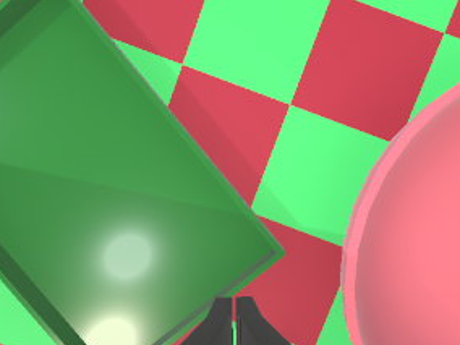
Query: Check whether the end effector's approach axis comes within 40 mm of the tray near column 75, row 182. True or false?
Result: false
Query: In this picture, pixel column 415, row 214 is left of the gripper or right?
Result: right
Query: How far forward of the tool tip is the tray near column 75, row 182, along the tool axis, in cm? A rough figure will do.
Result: 4
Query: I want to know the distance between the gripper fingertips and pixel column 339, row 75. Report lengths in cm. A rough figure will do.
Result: 11
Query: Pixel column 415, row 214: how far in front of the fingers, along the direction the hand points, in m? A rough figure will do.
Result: 0.03
